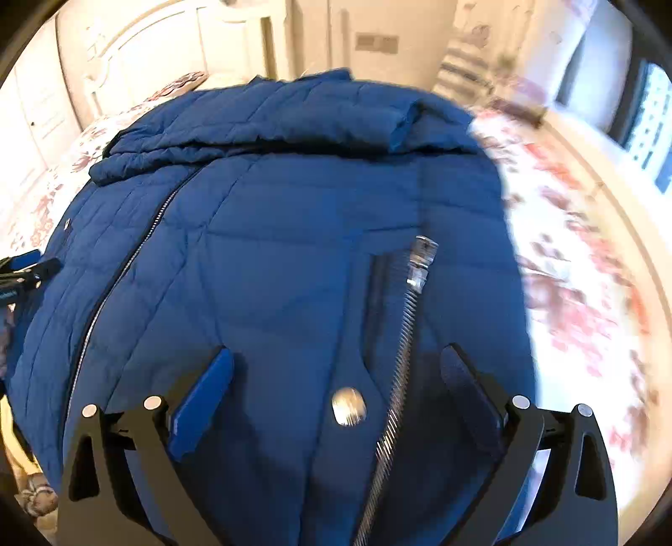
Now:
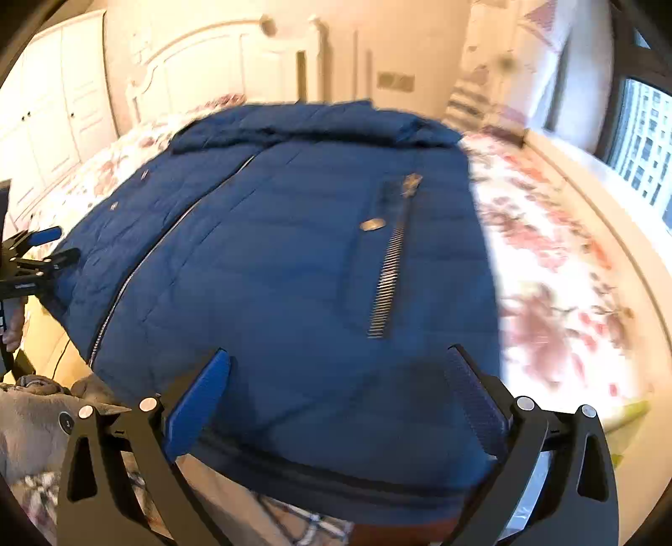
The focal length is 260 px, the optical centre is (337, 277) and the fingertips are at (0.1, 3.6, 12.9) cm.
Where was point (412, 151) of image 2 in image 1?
[416, 165]
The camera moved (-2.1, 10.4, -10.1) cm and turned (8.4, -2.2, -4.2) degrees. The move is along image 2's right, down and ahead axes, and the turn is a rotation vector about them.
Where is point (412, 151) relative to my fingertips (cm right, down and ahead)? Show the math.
In image 1: (416, 165)
Lens distortion: too large to triangulate
Depth: about 29.0 cm
Right of the camera: about 9.4 cm
Down from the camera: about -15.9 cm
Offset = (right, down, depth) - fingertips = (9.4, -15.9, 29.0) - (0.1, 3.6, 12.9) = (9.3, -19.5, 16.1) cm
Between the fingers? no
